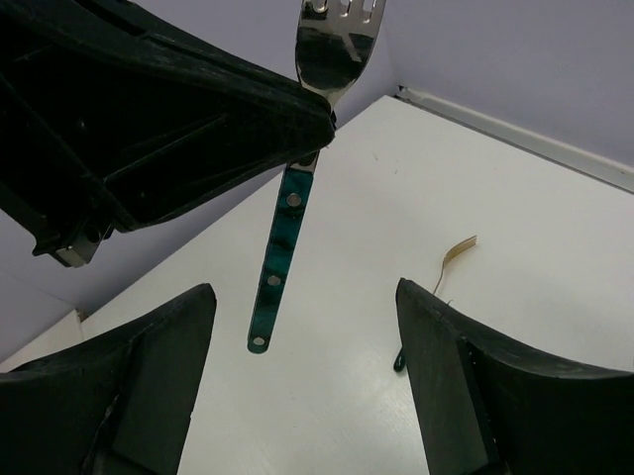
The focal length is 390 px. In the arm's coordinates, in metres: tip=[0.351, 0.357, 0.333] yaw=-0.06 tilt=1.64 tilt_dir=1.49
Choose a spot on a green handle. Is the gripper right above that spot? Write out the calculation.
Green handle: pixel (280, 253)
Spot straight below the gripper: below the image
Gap right in the image ≈ -0.014 m
Gap up in the image ≈ 0.027 m
Image right, in the arm's axes = (cos(yaw), sin(yaw)) = (cos(-0.06), sin(-0.06)) = (0.998, -0.060)
Image up, in the arm's axes = (-sin(yaw), cos(yaw)) = (0.060, 0.998)
Move = gap right × image right + gap up × image up = -0.014 × (0.998, -0.060) + 0.027 × (0.060, 0.998) = (-0.012, 0.028) m
Target = tip + move = (0.351, 0.357) + (-0.012, 0.028) = (0.339, 0.385) m
Length of the move = √((-0.012)² + 0.028²) = 0.030 m
Lined up (within 0.02 m)? 0.030 ≥ 0.02, so no
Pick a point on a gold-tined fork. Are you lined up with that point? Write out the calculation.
Gold-tined fork: pixel (451, 259)
Spot straight below the gripper: below the image
Gap right in the image ≈ 0.083 m
Gap up in the image ≈ 0.232 m
Image right, in the arm's axes = (cos(yaw), sin(yaw)) = (cos(-0.06), sin(-0.06)) = (0.998, -0.060)
Image up, in the arm's axes = (-sin(yaw), cos(yaw)) = (0.060, 0.998)
Move = gap right × image right + gap up × image up = 0.083 × (0.998, -0.060) + 0.232 × (0.060, 0.998) = (0.097, 0.227) m
Target = tip + move = (0.351, 0.357) + (0.097, 0.227) = (0.448, 0.584) m
Length of the move = √(0.097² + 0.227²) = 0.247 m
Lined up (within 0.02 m)? 0.247 ≥ 0.02, so no
